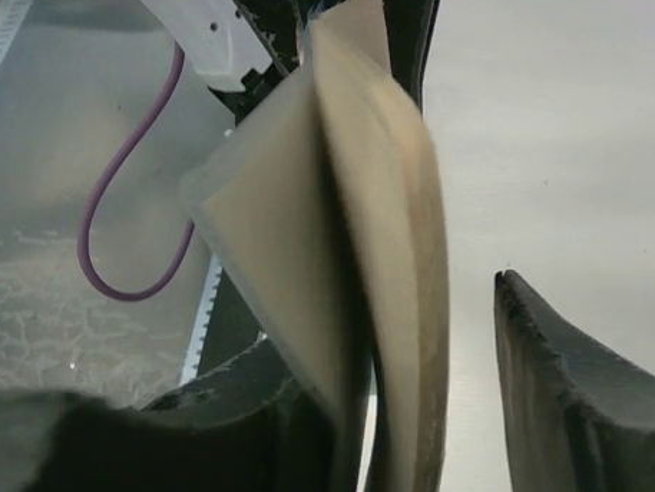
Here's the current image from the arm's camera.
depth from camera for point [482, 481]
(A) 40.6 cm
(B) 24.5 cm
(A) 40.6 cm
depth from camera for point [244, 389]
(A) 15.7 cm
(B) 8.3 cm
(B) 8.3 cm
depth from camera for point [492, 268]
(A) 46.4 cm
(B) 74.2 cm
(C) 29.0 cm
(A) 46.4 cm
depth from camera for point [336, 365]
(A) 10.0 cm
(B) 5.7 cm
(A) 10.0 cm
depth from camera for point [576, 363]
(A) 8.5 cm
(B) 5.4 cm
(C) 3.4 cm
(A) 8.5 cm
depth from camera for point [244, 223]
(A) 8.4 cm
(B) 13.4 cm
(A) 8.4 cm
